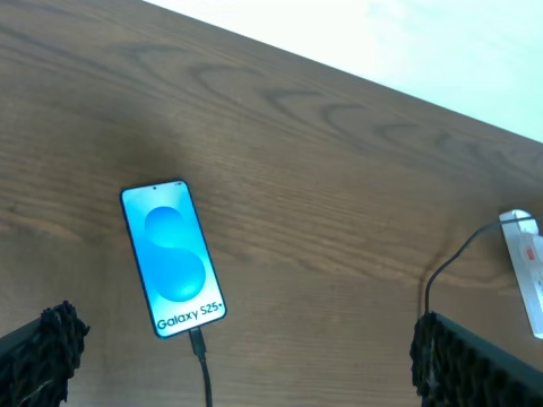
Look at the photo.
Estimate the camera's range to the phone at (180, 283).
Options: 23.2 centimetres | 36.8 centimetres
36.8 centimetres
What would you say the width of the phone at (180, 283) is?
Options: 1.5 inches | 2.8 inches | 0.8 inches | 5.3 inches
2.8 inches
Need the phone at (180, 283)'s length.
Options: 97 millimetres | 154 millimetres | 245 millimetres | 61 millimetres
154 millimetres
